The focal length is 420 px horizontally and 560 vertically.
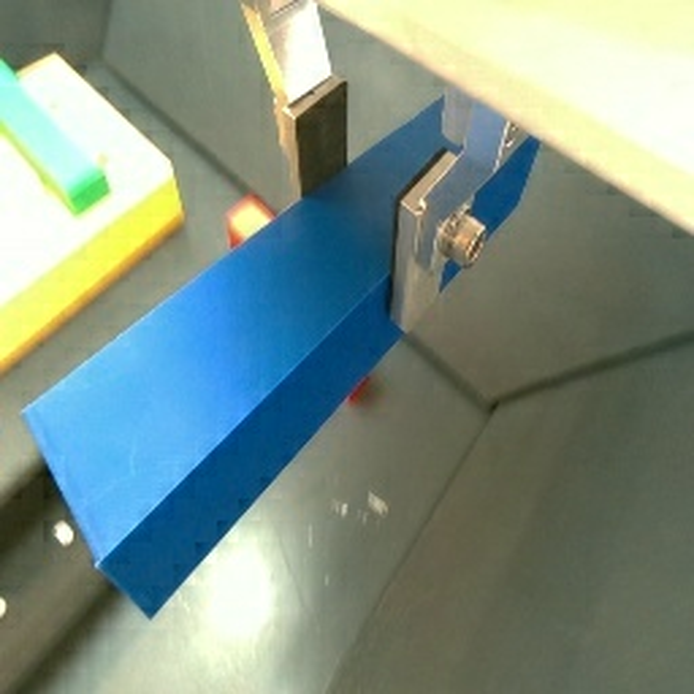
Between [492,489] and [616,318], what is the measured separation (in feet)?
0.47

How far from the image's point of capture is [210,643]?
0.30 m

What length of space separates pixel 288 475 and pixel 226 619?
9.3 cm

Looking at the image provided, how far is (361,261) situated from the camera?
0.405 feet

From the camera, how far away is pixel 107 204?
410 mm

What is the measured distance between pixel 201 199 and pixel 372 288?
0.44 metres

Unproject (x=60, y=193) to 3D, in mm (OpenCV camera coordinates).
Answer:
(-262, -108, 394)

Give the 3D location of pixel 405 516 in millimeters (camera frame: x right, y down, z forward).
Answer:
(54, 105, 347)

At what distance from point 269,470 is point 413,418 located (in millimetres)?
288

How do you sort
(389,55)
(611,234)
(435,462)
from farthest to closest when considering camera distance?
(389,55) → (435,462) → (611,234)

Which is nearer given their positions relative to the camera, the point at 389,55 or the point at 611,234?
the point at 611,234

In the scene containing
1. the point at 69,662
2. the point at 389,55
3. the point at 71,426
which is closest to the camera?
the point at 71,426

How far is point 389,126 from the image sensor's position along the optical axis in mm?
414

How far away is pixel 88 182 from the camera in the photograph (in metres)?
0.39

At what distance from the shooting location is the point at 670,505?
0.24 metres

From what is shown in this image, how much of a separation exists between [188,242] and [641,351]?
0.44 metres

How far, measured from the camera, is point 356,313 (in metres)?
0.12

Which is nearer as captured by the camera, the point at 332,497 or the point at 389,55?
the point at 332,497

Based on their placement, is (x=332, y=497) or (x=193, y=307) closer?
(x=193, y=307)

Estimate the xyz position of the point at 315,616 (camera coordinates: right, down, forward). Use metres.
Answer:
(-0.017, 0.150, 0.311)

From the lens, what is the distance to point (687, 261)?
0.977 ft

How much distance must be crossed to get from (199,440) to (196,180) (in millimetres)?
475

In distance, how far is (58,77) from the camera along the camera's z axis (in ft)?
1.63
